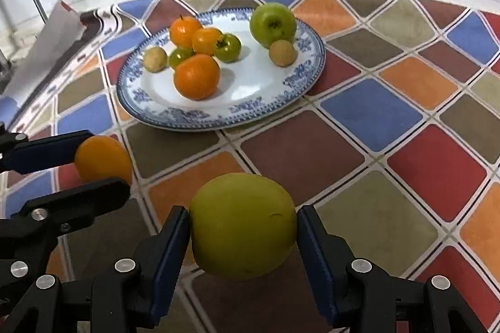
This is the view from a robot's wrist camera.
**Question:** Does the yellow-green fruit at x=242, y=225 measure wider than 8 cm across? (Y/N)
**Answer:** N

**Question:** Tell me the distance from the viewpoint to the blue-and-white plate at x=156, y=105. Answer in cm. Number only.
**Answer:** 24.3

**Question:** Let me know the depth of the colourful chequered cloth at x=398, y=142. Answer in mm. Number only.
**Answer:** 192

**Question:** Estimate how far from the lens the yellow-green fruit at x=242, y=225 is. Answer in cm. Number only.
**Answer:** 10.4

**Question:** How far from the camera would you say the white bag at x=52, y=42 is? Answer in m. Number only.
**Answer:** 0.364

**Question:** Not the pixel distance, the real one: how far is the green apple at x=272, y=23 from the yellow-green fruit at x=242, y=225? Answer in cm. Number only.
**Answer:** 22.0

